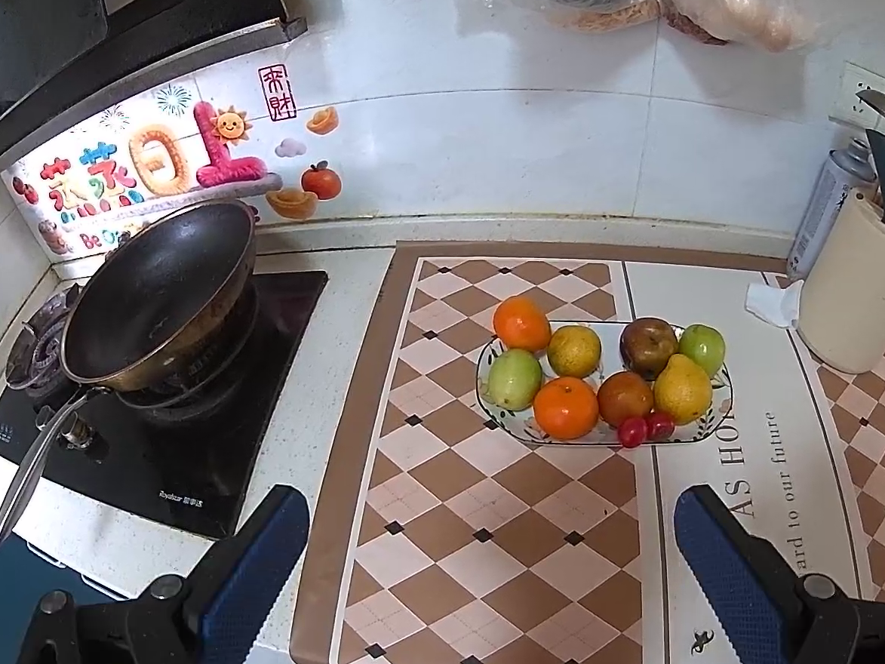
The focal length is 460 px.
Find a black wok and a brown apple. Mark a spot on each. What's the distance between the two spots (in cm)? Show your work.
Black wok: pixel (158, 296), depth ≈ 53.3 cm
Brown apple: pixel (649, 346), depth ≈ 45.3 cm
Offset in the image plane ≈ 63.9 cm
Depth offset = 53.3 − 45.3 = 8.0 cm
Distance = √(offset in the image plane² + depth offset²) = √(63.9² + 8.0²) = 64.4 cm
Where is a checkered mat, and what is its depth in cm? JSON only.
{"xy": [487, 545], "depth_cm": 39.5}
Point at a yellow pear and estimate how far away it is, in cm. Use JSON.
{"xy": [683, 388], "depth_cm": 41.5}
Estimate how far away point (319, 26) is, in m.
0.421
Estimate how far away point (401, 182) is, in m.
0.607
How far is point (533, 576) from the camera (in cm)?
37.3
